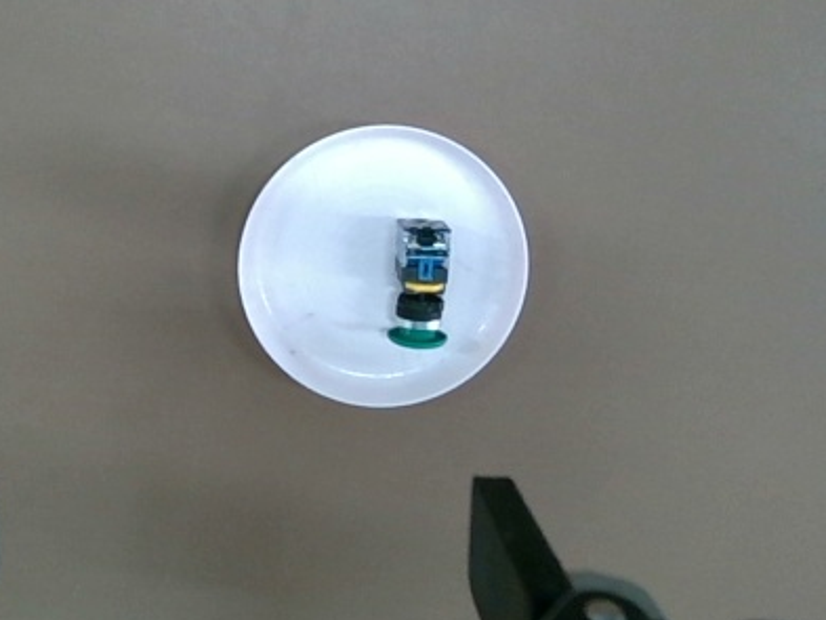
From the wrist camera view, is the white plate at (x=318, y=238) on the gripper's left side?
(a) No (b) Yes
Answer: a
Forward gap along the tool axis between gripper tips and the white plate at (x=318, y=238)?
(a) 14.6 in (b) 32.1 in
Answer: a
